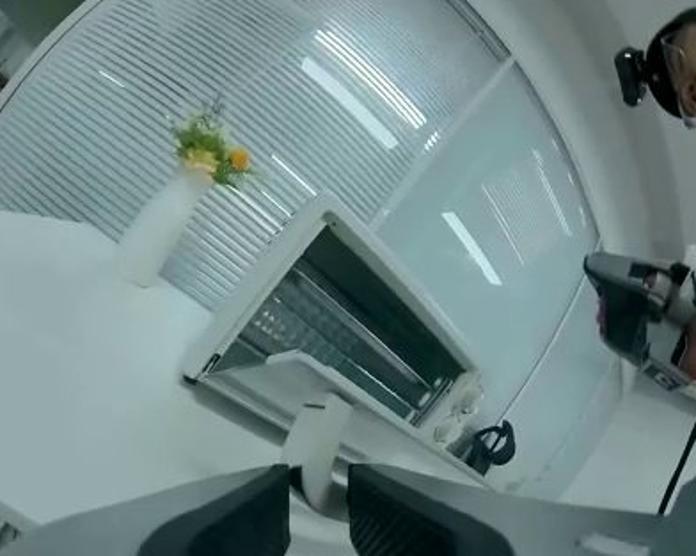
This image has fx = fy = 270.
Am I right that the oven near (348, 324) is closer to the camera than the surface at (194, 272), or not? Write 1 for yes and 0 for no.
1
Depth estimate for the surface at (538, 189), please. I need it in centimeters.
105.6 centimeters.
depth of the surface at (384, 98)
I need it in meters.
0.768 meters.
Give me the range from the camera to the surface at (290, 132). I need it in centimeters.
66.9 centimeters.
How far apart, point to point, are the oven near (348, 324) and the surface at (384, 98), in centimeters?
73.8 centimeters.
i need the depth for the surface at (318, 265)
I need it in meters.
0.312 meters.
